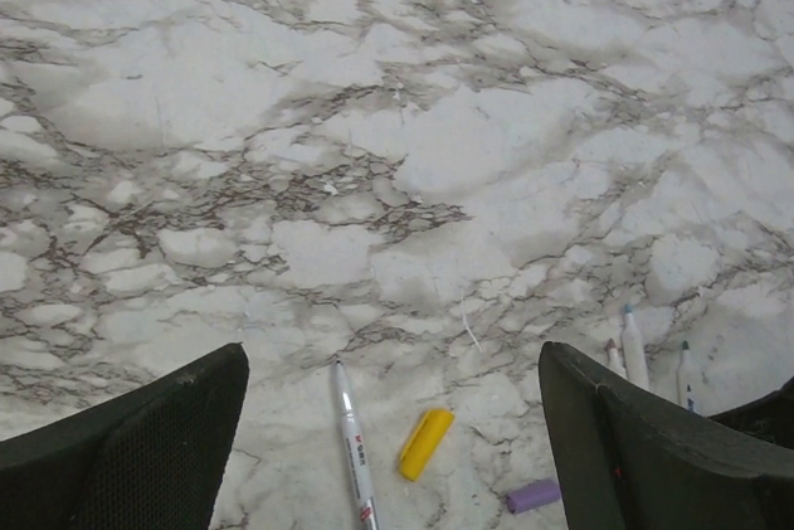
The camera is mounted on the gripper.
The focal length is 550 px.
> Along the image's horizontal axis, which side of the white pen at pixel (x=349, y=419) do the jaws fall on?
right
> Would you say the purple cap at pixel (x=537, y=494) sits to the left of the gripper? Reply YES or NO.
NO
